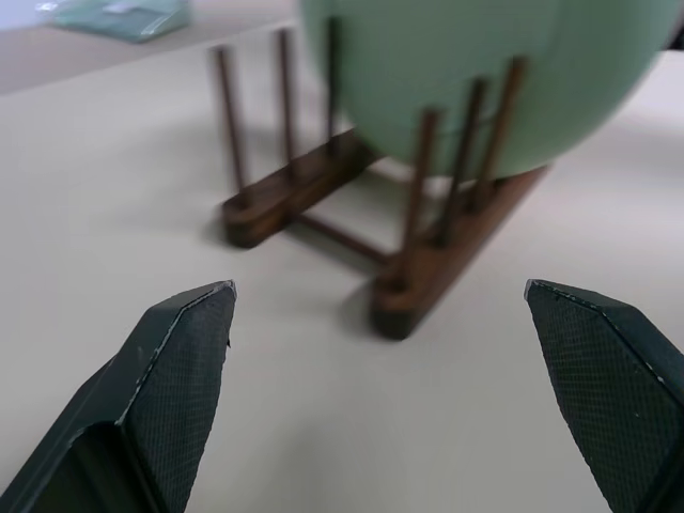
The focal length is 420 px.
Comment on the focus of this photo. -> The gripper fingers are fairly sharp, while the rack and the background look blurry.
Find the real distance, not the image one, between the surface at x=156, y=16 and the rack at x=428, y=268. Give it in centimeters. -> Close to 51.8 cm.
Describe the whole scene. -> A dark brown wooden rack with upright pegs stands on a pale surface, holding a large, rounded, light green item. Two black gripper fingers with textured inner faces reach in from the lower left and lower right. A small bluish-green item lies in the upper left background.
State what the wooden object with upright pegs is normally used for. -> Holding plates or dishes upright
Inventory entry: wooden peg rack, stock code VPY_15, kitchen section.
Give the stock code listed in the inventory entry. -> VPY_15
